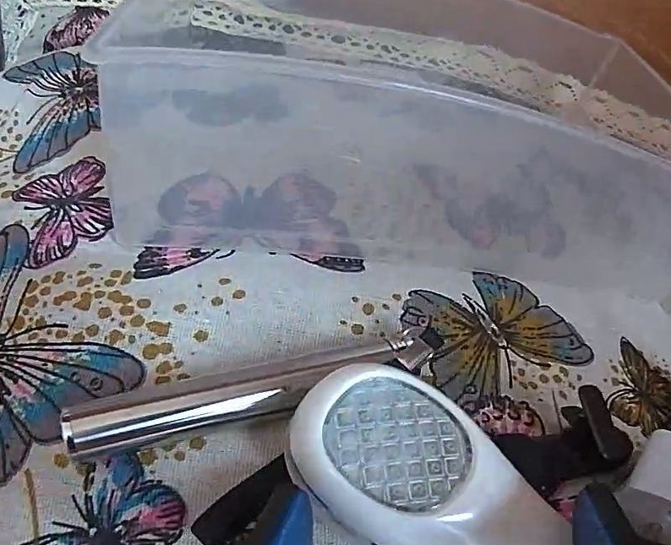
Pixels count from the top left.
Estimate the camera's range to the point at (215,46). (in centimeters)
27.9 centimeters.

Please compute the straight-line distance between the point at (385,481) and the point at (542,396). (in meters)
0.087 meters or so.

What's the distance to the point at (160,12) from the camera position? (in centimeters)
Looks like 18.5 centimeters.

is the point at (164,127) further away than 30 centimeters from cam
No

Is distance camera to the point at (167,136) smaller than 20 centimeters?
Yes

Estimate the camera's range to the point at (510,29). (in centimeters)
About 27.7 centimeters from the camera.

